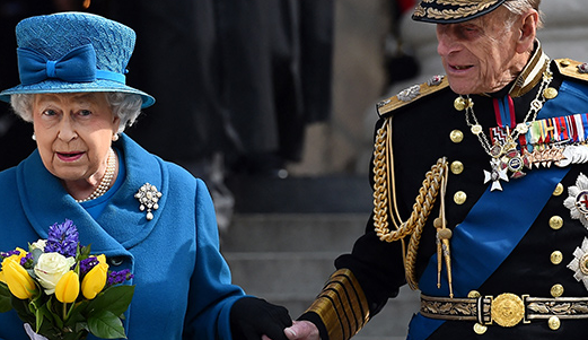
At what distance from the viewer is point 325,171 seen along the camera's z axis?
2231cm

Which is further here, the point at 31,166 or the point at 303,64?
the point at 303,64

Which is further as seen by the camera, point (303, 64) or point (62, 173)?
point (303, 64)

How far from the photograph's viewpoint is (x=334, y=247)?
13.6m

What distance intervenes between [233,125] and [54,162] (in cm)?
831

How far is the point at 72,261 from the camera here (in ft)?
20.3

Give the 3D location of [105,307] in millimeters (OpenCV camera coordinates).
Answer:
(-446, 326, 6240)

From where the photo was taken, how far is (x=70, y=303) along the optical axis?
244 inches

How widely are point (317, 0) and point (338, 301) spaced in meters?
8.69

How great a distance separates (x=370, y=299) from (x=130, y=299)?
1.20m

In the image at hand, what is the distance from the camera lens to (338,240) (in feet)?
44.7

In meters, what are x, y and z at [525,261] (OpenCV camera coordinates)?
(0.58, 0.23, 6.60)

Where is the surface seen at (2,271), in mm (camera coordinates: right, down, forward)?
(-676, 236, 6124)

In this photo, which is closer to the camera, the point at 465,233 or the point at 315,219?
the point at 465,233

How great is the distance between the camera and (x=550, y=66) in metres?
7.01

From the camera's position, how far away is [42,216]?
6.59 metres

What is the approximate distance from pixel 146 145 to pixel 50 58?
787 centimetres

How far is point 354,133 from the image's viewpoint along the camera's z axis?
22908 mm

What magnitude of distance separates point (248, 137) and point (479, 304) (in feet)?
27.0

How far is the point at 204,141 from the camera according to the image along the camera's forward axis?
14.2 meters

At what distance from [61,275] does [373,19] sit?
57.4 feet
